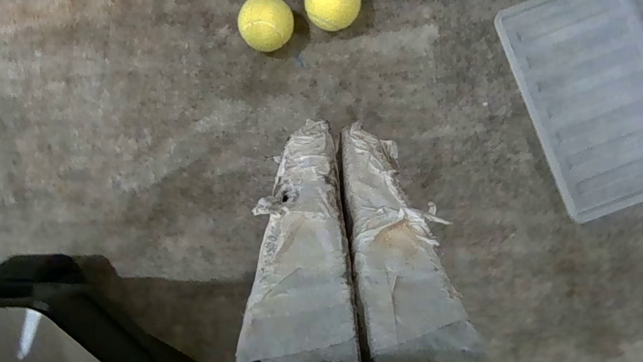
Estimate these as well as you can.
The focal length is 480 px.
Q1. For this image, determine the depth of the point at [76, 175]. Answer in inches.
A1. Approx. 23.8in

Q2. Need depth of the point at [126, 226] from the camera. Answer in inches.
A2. Approx. 23.8in

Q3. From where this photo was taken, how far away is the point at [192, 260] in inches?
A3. Approx. 23.8in

